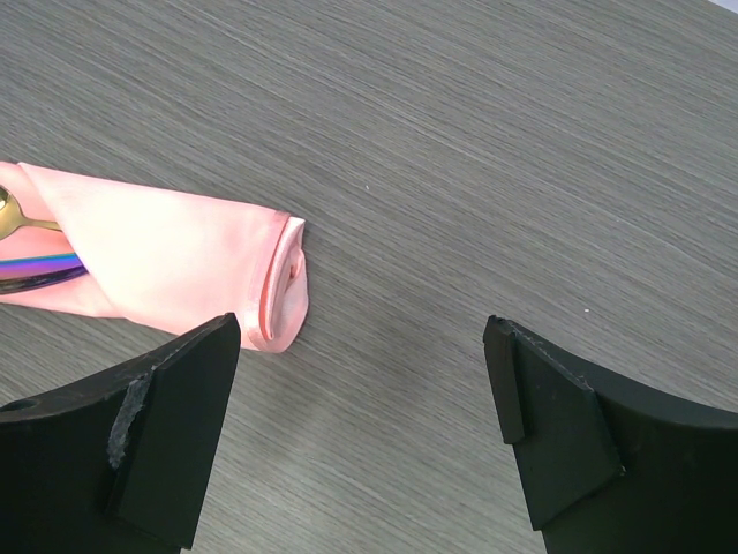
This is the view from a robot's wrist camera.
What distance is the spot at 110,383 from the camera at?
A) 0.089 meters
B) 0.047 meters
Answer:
A
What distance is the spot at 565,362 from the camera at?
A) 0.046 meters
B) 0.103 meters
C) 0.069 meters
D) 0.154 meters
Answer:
B
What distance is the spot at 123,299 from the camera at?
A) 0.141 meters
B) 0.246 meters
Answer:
B
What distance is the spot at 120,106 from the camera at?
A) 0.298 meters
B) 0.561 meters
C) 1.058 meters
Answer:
A
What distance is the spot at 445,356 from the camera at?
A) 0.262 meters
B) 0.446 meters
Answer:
A
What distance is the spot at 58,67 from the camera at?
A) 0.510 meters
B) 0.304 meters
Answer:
B
